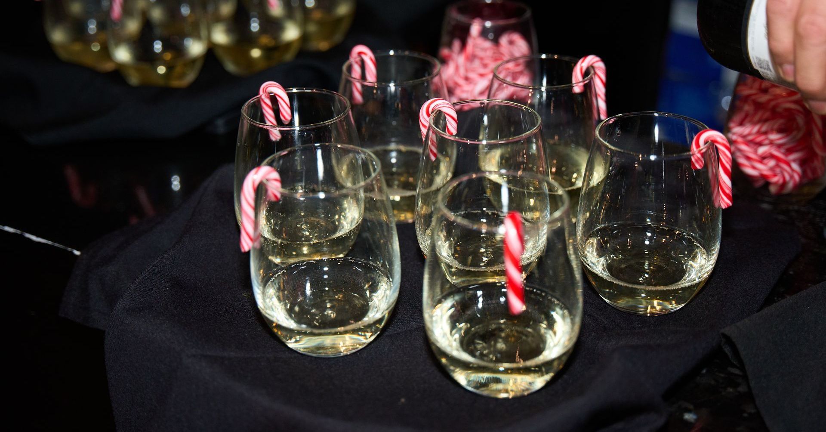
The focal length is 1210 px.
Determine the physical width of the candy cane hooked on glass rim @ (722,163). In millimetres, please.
24mm

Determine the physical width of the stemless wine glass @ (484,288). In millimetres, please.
89mm

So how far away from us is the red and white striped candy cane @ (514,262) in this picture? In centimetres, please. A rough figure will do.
63cm

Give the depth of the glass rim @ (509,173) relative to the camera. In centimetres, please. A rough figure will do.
71cm

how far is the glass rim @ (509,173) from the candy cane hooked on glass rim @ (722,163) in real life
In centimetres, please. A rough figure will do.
13cm

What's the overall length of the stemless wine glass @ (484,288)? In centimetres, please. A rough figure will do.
13cm

